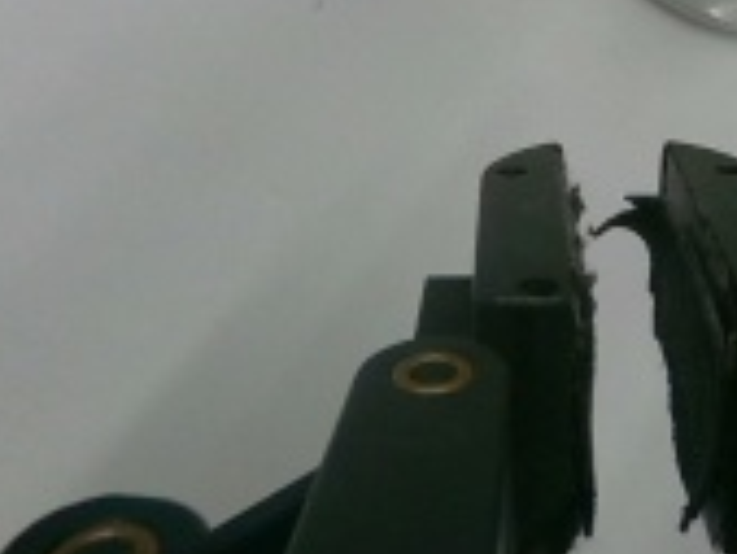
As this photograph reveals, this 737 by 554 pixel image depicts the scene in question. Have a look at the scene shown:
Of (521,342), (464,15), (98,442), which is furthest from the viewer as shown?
(464,15)

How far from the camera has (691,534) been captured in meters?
0.167

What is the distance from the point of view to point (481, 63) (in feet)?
0.630

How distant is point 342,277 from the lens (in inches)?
7.08

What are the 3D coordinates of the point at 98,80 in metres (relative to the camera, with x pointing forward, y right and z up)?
(0.189, -0.050, 0.037)

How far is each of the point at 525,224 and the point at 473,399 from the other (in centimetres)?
2.8

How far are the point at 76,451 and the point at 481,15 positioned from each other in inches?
4.45

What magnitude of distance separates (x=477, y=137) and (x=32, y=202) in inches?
3.25

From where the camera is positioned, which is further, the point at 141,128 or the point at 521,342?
the point at 141,128

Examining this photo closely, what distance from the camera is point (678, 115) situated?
190mm

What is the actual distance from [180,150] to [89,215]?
0.79 inches

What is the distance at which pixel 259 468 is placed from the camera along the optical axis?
170 mm

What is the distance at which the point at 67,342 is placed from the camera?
176 millimetres

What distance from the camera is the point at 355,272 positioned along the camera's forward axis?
18.0cm

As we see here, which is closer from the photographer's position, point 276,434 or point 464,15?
point 276,434

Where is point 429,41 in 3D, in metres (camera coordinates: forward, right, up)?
(0.193, 0.013, 0.048)

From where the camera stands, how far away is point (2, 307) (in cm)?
17.7

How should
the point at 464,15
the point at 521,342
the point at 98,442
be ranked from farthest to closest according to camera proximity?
the point at 464,15 > the point at 98,442 > the point at 521,342

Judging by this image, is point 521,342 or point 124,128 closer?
point 521,342

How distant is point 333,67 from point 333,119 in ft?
0.037

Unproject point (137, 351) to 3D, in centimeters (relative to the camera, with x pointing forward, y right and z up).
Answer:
(17.5, -3.9, -1.3)

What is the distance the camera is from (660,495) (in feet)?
0.556
